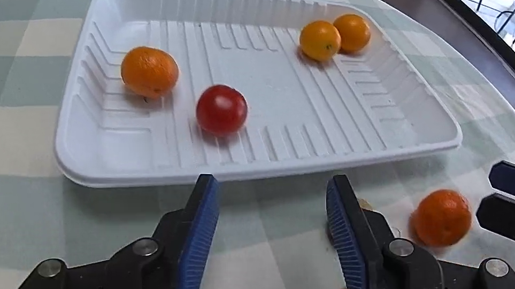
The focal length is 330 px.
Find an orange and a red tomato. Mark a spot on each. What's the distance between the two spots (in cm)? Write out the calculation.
Orange: pixel (442, 217), depth: about 16.6 cm
Red tomato: pixel (221, 110), depth: about 18.2 cm
Difference across the image: about 14.2 cm
Depth difference = 18.2 - 16.6 = 1.6 cm
Distance = sqrt(difference across the image^2 + depth difference^2) = sqrt(14.2^2 + 1.6^2) = 14.3 cm
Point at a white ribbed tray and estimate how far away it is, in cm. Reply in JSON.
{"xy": [389, 127], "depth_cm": 24.5}
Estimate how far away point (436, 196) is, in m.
0.175
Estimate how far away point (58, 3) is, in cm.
24.4
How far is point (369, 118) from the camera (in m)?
0.248
